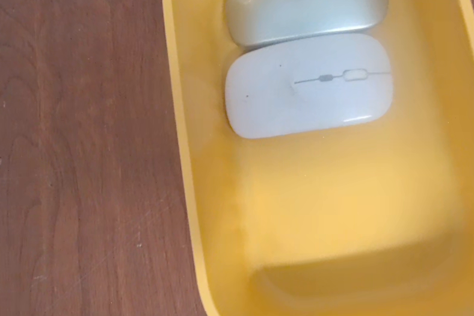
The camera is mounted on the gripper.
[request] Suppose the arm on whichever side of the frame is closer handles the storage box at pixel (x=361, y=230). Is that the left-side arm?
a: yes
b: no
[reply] b
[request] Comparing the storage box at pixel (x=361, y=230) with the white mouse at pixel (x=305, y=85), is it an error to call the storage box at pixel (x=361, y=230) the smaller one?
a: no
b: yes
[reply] b
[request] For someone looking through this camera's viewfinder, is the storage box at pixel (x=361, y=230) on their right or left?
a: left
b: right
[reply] b
